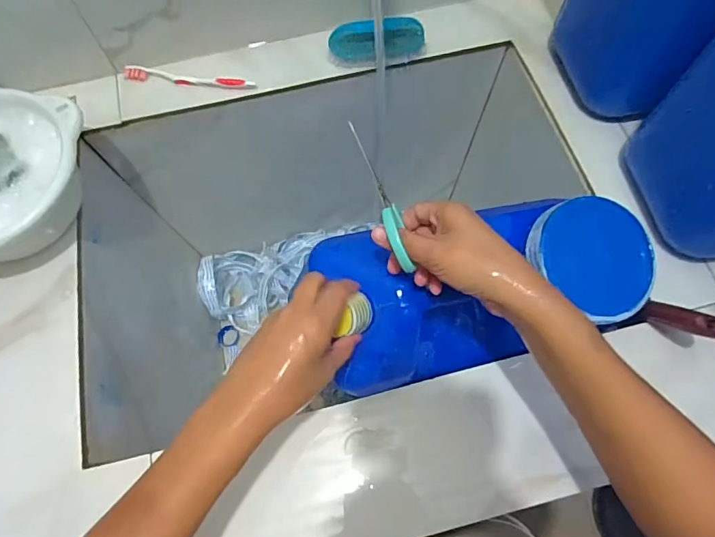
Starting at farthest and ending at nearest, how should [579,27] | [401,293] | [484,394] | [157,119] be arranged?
1. [157,119]
2. [579,27]
3. [484,394]
4. [401,293]

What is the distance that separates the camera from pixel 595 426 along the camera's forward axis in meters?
0.31

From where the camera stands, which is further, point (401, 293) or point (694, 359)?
point (694, 359)

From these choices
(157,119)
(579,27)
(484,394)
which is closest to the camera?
(484,394)

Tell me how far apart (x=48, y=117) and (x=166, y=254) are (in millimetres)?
340

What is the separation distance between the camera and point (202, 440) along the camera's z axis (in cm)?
29.9

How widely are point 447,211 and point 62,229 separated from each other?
1.455 ft

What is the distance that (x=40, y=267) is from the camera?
0.51 meters

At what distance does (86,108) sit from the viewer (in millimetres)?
597

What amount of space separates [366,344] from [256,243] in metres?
0.57

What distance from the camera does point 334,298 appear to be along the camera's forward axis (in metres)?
0.34

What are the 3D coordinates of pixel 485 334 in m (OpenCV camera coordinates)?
(0.128, 0.066, 0.460)

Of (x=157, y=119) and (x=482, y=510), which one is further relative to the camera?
(x=157, y=119)

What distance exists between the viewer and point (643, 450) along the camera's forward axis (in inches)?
11.42

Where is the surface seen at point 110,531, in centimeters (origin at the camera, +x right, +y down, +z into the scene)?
(-15.4, 16.4, 27.7)

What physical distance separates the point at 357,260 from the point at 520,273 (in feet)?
0.50

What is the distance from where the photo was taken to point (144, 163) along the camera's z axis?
2.187 feet

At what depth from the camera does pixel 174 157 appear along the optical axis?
685 millimetres

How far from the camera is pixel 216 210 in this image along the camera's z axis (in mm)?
827

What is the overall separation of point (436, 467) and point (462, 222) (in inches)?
9.44

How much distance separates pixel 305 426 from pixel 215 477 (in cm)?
14.8

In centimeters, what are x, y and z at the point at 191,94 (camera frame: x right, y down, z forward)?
(-22.0, -23.0, 60.0)

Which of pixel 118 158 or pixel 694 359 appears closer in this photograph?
pixel 694 359
